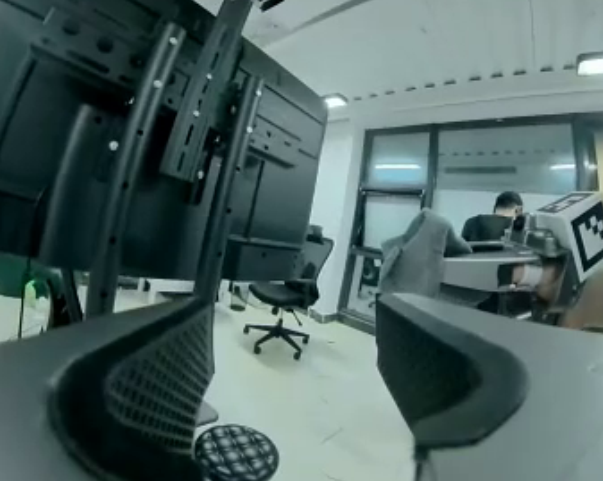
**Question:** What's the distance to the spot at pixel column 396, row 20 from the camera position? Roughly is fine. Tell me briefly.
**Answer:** Somewhere near 167 cm.

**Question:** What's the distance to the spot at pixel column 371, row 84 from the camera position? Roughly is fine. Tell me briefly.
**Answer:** Somewhere near 284 cm.

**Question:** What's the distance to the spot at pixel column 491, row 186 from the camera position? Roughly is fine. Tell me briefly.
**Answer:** Somewhere near 272 cm.

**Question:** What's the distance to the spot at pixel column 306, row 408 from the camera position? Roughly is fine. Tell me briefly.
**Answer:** Somewhere near 181 cm.

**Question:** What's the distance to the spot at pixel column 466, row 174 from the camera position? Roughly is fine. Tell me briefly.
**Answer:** Somewhere near 291 cm.

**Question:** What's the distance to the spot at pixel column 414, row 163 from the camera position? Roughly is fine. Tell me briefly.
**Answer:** Somewhere near 331 cm.

